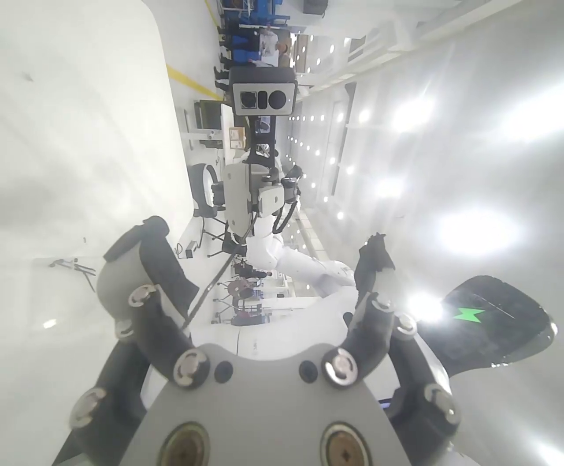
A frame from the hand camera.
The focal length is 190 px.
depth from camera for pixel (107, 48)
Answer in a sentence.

Its depth is about 36 centimetres.

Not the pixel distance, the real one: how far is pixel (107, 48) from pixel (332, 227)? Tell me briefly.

Around 637 centimetres.

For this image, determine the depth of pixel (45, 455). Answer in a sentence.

The camera is 25 centimetres from pixel (45, 455).

